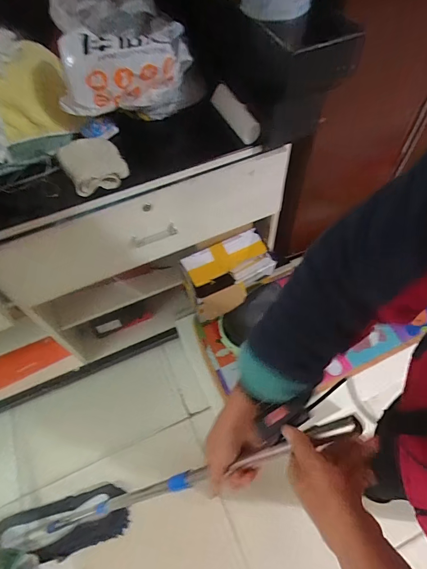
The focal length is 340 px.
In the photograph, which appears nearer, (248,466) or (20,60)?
(248,466)

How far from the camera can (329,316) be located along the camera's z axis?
1.271ft

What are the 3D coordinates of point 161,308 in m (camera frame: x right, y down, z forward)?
(-0.184, 0.086, 1.227)

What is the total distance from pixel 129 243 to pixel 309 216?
86.5 cm

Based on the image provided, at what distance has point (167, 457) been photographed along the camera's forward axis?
1.203 meters

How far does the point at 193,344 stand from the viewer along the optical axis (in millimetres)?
1278

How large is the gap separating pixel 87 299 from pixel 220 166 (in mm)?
619

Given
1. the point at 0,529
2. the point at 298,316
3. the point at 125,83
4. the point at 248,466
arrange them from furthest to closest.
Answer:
the point at 0,529 → the point at 125,83 → the point at 248,466 → the point at 298,316

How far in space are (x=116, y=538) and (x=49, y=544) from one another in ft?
0.651

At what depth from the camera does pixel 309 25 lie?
0.551 meters

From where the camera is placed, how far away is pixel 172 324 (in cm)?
126.0

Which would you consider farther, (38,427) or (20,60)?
(38,427)

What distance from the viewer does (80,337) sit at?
122.1 cm

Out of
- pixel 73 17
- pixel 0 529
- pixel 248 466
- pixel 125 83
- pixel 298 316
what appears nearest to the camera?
pixel 298 316

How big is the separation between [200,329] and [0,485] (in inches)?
32.72

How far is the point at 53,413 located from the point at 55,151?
915 millimetres

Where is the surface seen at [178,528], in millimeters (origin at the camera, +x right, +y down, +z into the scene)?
(-111, 768, 1079)

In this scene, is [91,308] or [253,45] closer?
[253,45]

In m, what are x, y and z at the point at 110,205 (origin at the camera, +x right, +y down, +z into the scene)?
(-0.211, -0.160, 0.700)

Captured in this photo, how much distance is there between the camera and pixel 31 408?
1.213 metres

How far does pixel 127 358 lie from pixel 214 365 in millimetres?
390

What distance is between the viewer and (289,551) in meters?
1.022

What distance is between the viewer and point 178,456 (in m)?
1.199
